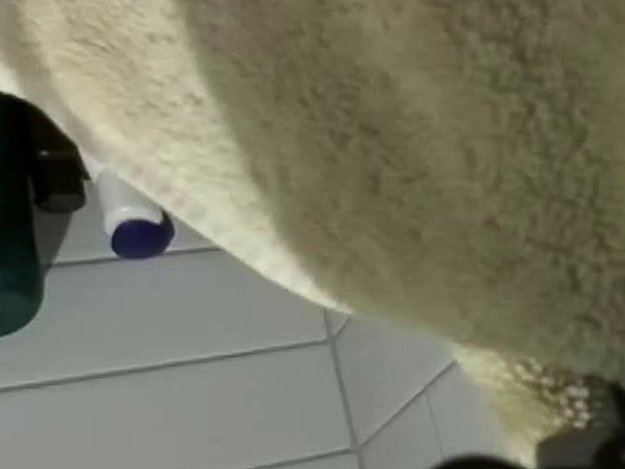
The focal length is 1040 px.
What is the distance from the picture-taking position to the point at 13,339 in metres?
0.647

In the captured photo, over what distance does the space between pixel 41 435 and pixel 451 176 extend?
0.531 m

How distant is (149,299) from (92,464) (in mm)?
106

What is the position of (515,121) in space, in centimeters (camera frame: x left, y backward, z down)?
(-2.7, -13.8, -1.5)

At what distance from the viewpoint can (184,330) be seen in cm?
66.7

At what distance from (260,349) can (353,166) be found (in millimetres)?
529

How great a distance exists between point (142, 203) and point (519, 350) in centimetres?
40.1

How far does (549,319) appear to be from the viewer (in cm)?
13.8

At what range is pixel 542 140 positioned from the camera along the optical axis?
137 mm

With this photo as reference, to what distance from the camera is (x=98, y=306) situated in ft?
2.177

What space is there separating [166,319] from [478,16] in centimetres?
54.6

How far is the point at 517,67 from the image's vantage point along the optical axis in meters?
0.138

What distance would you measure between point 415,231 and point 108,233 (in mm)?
398

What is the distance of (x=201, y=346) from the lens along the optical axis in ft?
2.180

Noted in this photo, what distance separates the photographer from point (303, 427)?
2.156ft

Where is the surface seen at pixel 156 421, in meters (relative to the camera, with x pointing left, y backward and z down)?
(0.092, -0.643, 0.113)

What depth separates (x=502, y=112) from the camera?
0.454ft

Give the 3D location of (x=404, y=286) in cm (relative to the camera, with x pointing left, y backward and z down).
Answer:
(-1.3, -14.7, 0.7)
